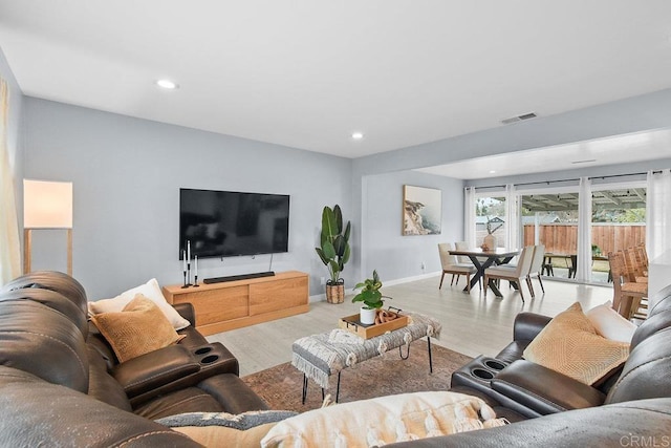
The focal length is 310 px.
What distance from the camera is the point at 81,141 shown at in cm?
305

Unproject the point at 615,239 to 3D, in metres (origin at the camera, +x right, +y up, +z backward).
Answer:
(5.68, -0.32, -6.21)

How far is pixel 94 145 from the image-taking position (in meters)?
3.12

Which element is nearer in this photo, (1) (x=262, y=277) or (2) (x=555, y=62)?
(2) (x=555, y=62)

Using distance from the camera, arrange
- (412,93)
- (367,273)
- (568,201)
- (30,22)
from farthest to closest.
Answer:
1. (568,201)
2. (367,273)
3. (412,93)
4. (30,22)

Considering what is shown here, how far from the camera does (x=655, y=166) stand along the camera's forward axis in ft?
18.0

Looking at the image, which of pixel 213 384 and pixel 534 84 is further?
pixel 534 84

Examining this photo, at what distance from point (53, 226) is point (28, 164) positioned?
0.84m

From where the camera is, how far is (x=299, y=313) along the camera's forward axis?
4.22 meters

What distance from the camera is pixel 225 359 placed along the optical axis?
1760mm

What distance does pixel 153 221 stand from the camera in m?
3.49

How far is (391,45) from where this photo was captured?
194 centimetres

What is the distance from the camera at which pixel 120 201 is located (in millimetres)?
3271

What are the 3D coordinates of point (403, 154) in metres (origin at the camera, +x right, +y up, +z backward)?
(1.01, 1.04, -4.59)

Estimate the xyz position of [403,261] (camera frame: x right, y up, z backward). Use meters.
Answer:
(1.44, -0.80, -6.52)

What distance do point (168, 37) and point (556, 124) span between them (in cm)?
352

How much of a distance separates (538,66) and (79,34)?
301 cm

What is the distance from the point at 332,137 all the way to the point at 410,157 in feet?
3.98

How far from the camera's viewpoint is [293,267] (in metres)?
4.67

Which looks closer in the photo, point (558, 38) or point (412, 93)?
point (558, 38)

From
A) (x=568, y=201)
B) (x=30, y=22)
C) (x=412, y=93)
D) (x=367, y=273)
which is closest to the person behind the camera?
(x=30, y=22)

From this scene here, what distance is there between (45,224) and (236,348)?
6.35ft

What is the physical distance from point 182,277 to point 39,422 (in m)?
3.58
